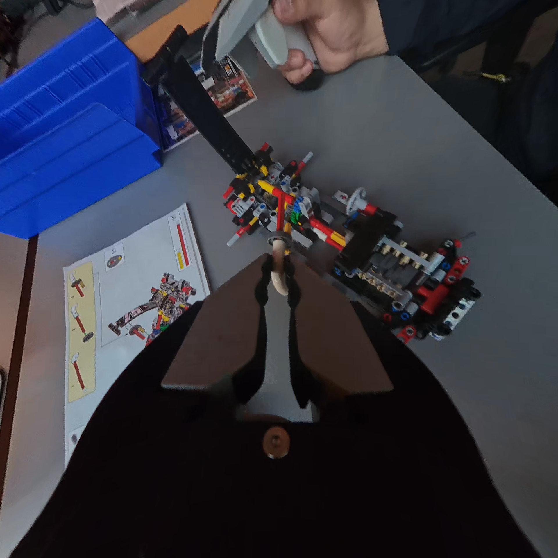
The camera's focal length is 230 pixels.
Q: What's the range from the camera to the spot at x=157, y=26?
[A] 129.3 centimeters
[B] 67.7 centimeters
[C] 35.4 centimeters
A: C
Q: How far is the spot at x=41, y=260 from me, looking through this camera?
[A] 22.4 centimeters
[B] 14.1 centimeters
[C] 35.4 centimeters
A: C
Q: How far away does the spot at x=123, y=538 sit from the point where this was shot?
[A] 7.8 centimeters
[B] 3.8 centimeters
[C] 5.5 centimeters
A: B
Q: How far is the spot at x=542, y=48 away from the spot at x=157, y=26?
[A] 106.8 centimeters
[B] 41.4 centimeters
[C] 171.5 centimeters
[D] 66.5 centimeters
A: A
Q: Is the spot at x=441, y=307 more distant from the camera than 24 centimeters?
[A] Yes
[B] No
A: B
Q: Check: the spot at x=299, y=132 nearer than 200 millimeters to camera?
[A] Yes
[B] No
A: B
